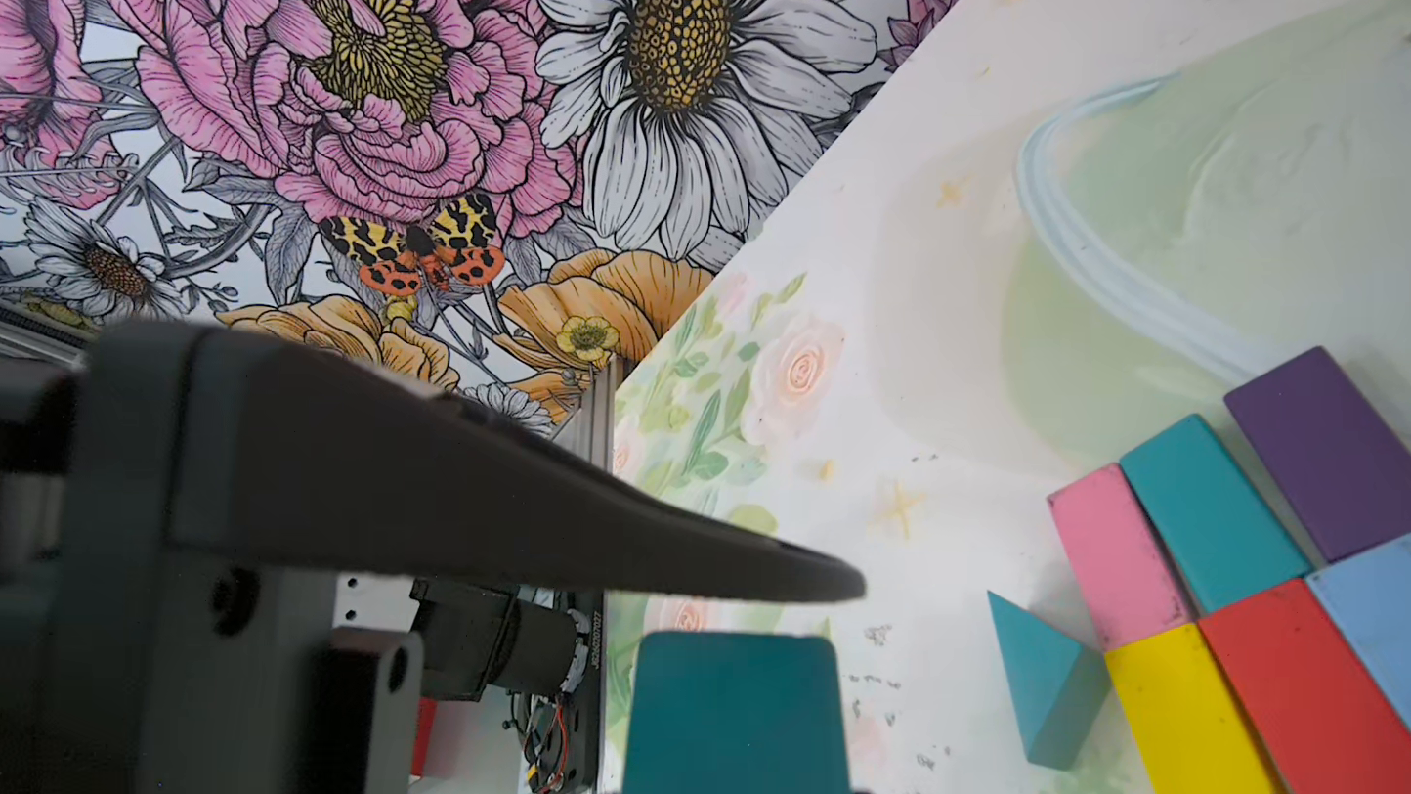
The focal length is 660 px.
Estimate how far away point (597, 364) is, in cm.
72.7
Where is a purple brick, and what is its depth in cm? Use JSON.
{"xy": [1357, 486], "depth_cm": 18.8}
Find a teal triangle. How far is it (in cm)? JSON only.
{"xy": [1038, 653], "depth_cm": 22.8}
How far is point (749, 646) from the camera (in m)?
0.095
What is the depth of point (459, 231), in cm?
60.6
